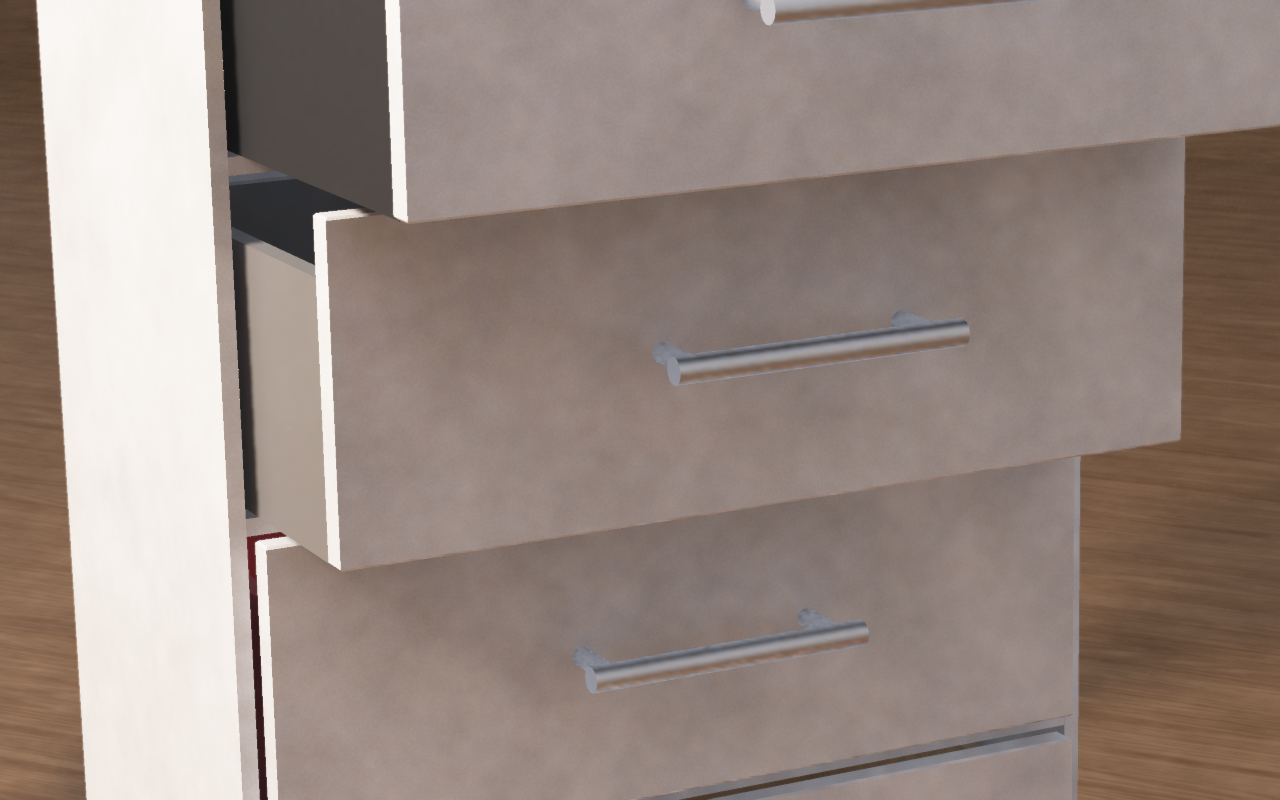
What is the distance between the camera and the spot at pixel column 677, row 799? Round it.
Maybe 1.5 m.
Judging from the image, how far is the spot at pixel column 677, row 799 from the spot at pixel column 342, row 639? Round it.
About 0.2 m, straight-line.
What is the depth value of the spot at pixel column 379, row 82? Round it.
1.2 m or so.
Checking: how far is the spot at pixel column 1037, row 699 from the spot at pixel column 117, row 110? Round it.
roughly 0.5 m
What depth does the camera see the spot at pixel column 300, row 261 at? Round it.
Close to 1.3 m.
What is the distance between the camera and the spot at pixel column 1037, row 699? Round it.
Its depth is about 1.6 m.
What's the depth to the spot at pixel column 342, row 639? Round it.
1.4 m or so.
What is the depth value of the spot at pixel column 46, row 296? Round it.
Close to 3.9 m.
